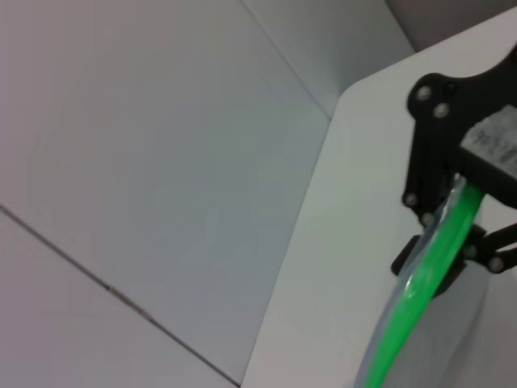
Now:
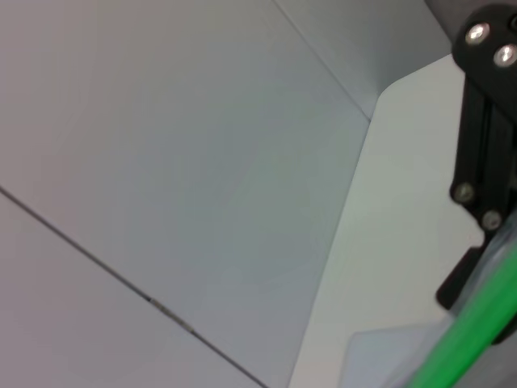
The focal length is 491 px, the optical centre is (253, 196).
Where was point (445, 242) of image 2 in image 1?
[394, 235]
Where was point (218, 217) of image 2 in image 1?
[179, 209]
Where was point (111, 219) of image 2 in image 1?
[72, 209]
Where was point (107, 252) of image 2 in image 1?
[67, 241]
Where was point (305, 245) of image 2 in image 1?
[265, 238]
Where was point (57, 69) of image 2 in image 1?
[20, 60]
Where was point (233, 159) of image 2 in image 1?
[196, 153]
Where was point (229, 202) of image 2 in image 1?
[191, 195]
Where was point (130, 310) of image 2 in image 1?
[89, 298]
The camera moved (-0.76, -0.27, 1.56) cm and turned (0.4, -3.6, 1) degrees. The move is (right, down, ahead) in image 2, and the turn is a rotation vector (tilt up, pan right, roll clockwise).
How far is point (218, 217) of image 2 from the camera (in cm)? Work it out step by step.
Match in image 1: (179, 209)
Lens distortion: small
With the camera's turn undone = (179, 209) rotated by (-0.4, 3.6, -1) degrees = (211, 213)
Disparity in x = 211 - 218 = -7 px, too small to triangulate
Depth ≈ 44.4 cm
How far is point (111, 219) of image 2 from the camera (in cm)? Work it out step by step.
Match in image 1: (72, 209)
Lens distortion: small
With the camera's turn undone = (72, 209) rotated by (-0.4, 3.6, -1) degrees = (107, 215)
Disparity in x = 107 - 111 = -4 px, too small to triangulate
Depth ≈ 37.4 cm
